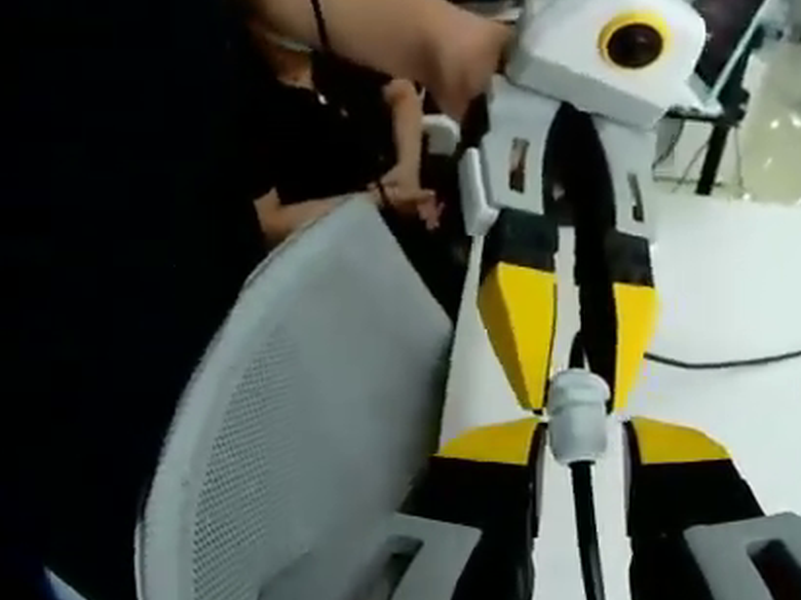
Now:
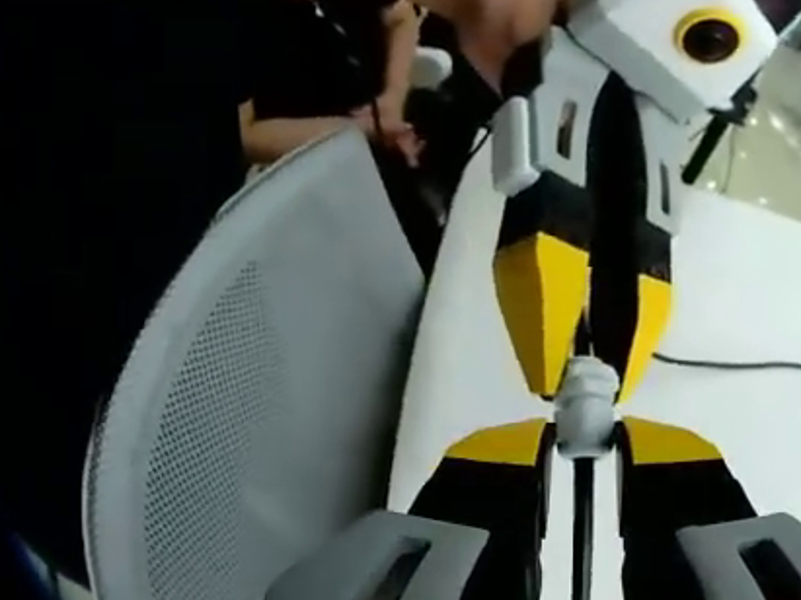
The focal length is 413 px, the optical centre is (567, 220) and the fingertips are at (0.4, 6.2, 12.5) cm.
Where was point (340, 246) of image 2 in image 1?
[363, 304]
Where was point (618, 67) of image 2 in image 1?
[563, 95]
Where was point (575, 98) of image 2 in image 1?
[523, 135]
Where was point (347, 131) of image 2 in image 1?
[350, 202]
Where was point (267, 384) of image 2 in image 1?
[309, 425]
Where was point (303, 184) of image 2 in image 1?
[316, 254]
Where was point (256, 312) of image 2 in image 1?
[290, 365]
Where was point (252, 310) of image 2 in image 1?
[286, 364]
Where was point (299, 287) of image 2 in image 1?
[328, 341]
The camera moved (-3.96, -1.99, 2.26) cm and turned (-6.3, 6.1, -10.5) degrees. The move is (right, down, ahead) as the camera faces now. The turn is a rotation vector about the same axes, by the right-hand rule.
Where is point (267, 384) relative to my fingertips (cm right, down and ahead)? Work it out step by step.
Same point in image 1: (309, 425)
Lens distortion: large, but it has little effect on this depth
Corrected for the turn = (309, 425) rotated by (6.3, -6.1, 10.5) degrees = (225, 330)
Parallax in y = 330 - 384 = -54 px
Pixels from centre = 330 - 220 = 110 px
Depth = (focal length × move down - pixels from centre × move ahead) / parallax = (413 × (-1.99) - 110 × 2.26) / (-54) = (-821.87 - 248.6) / (-54) = -1070.47 / (-54) = 19.8 cm
Right of the camera ≈ -19.2 cm
Down from the camera ≈ 10.5 cm
From the fingertips = (right, down, depth) - fingertips = (-19.2, 10.5, 19.8) - (0.4, 6.2, 12.5) = (-19.6, 4.3, 7.3) cm
Is that point where the fingertips would close? no
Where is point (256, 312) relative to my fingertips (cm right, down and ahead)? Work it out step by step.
Same point in image 1: (290, 365)
Lens distortion: large, but it has little effect on this depth
Corrected for the turn = (290, 365) rotated by (6.3, -6.1, 10.5) degrees = (210, 267)
Parallax in x = 210 - 256 = -46 px
Pixels from centre = 210 - 567 = -357 px
Depth = (focal length × move right - pixels from centre × move ahead) / parallax = (413 × (-3.96) - (-357) × 2.26) / (-46) = (-1635.48 - (-806.82)) / (-46) = -828.66 / (-46) = 18.0 cm
Right of the camera ≈ -17.5 cm
Down from the camera ≈ 5.2 cm
From the fingertips = (right, down, depth) - fingertips = (-17.5, 5.2, 18.0) - (0.4, 6.2, 12.5) = (-17.9, -1.0, 5.5) cm
Is that point where the fingertips would close? no
